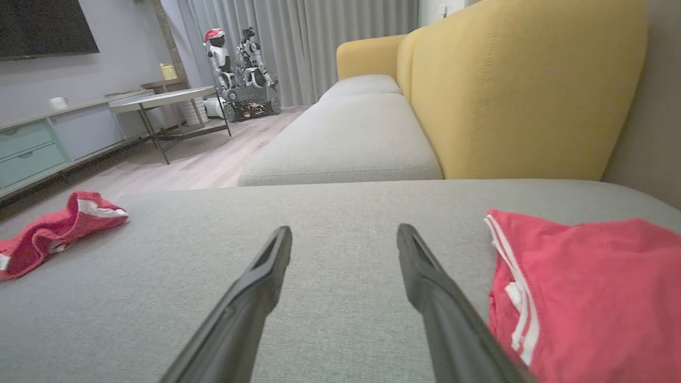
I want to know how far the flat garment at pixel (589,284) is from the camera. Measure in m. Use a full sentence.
From the lens, the flat garment at pixel (589,284) is about 0.214 m away.
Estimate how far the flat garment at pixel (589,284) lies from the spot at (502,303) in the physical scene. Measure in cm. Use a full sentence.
The straight-line distance between the spot at (502,303) and the flat garment at pixel (589,284) is 7.5 cm.
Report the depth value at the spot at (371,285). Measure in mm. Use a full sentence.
From the viewpoint of this photo, the spot at (371,285) is 267 mm away.
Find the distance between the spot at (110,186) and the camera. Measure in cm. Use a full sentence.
In this image, the depth of the spot at (110,186) is roughly 176.6 cm.
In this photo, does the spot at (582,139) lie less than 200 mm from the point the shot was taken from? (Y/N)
N.
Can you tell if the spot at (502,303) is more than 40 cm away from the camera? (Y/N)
N.
